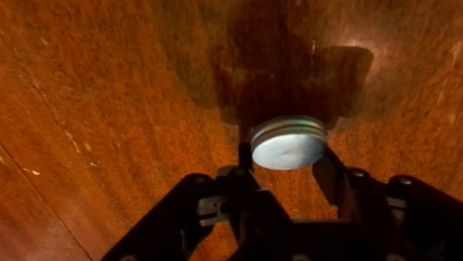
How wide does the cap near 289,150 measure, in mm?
Best guess: 40mm.
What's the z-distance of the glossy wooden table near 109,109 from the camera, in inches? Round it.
Roughly 7in from the viewpoint.
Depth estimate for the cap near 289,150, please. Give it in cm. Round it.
It's 14cm away.
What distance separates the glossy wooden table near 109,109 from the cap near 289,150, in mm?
Close to 114mm.
